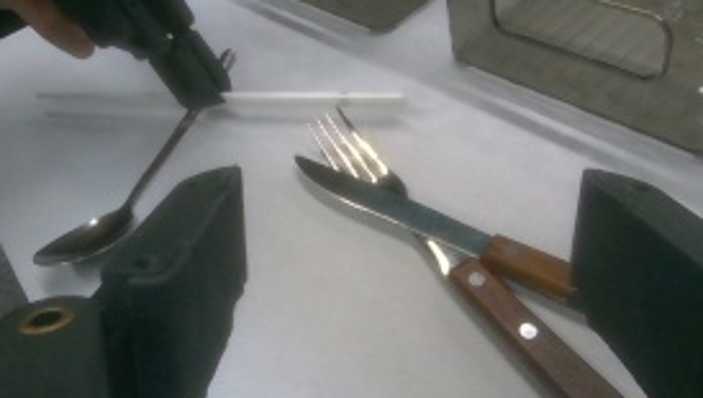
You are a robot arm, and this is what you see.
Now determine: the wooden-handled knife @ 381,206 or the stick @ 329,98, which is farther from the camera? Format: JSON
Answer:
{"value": "stick"}
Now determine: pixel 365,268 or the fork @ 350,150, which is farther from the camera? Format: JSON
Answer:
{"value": "fork @ 350,150"}
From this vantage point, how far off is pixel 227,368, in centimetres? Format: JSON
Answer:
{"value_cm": 21.5}
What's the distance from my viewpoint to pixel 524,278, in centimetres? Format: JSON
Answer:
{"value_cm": 20.5}
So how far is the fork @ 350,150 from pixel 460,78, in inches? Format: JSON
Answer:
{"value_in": 3.0}
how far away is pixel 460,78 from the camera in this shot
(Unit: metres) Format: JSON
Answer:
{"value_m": 0.301}
